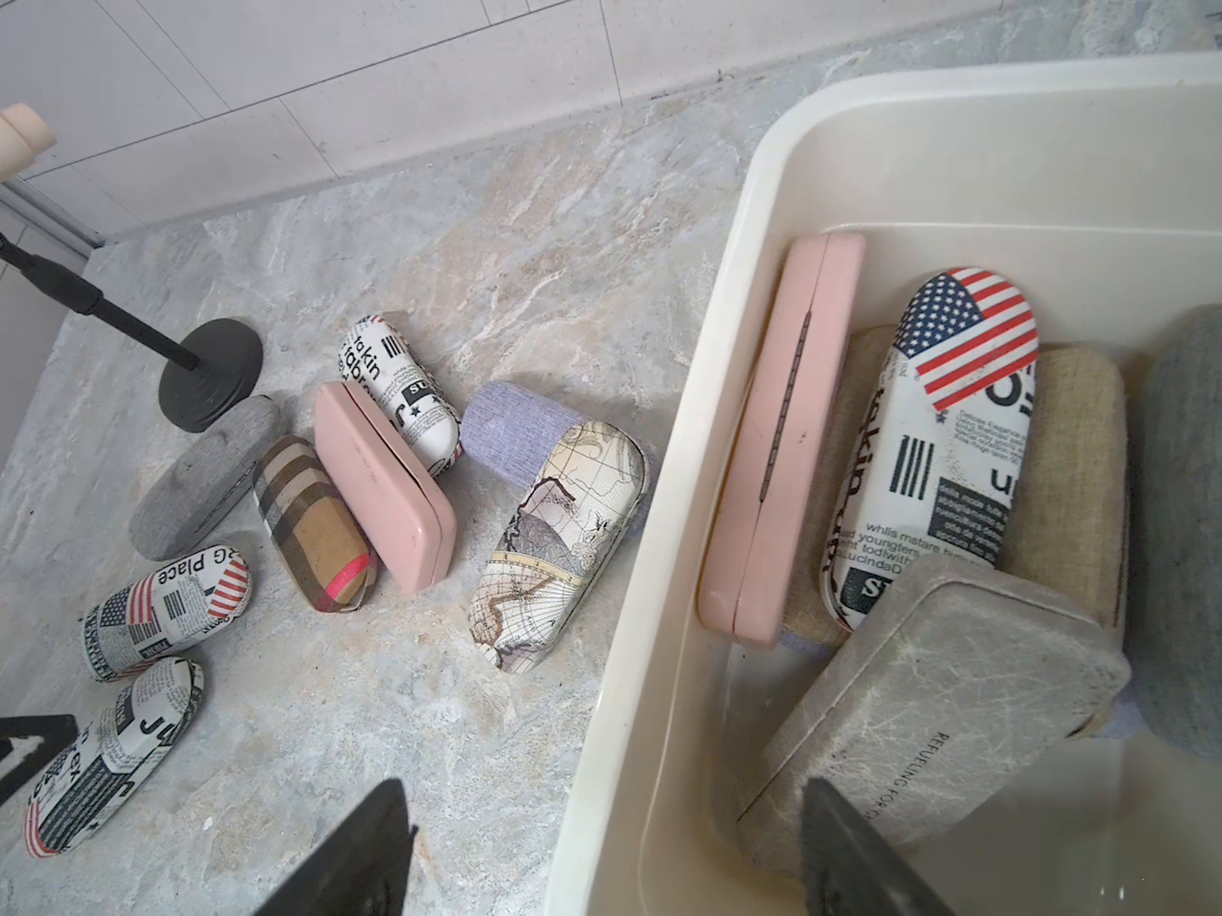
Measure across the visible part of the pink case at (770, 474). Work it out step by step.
Physical span ≈ 15.9 cm
Opposite edges: (732, 635), (827, 235)
Span in the image = √((827 − 732)² + (635 − 235)²) = 411 px
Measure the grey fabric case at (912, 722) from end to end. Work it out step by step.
Physical span ≈ 16.2 cm
Opposite edges: (760, 865), (1053, 592)
Span in the image = √((1053 − 760)² + (865 − 592)²) = 400 px
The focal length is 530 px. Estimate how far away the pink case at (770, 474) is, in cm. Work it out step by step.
Distance from the camera = focal length × physical span / span in the image = 530 × 15.9 / 411 = 20.5 cm
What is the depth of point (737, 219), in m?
0.198
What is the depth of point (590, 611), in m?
0.354
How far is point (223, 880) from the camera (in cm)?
37.1
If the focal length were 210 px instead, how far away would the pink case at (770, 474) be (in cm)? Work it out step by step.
Distance from the camera = focal length × physical span / span in the image = 210 × 15.9 / 411 = 8.1 cm
